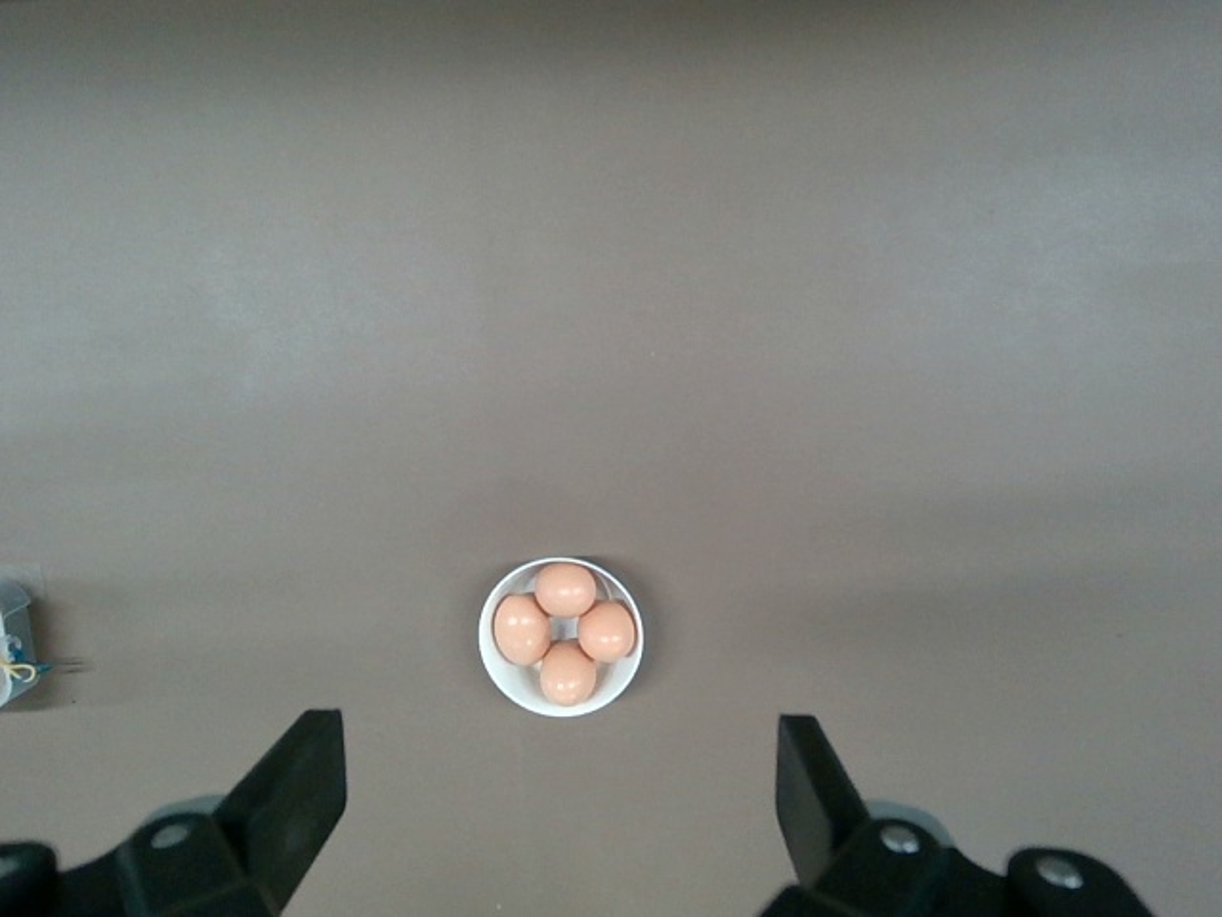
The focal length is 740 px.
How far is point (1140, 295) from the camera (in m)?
0.533
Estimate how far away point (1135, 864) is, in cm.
58.2
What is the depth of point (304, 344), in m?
0.558
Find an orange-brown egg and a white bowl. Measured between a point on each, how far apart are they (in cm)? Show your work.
Orange-brown egg: at (604, 629), depth ≈ 52.1 cm
White bowl: at (516, 679), depth ≈ 54.5 cm
Gap across the image ≈ 7.8 cm
Depth gap = 54.5 - 52.1 = 2.4 cm
Total distance = √(gap across the image² + depth gap²) = √(7.8² + 2.4²) = 8.2 cm
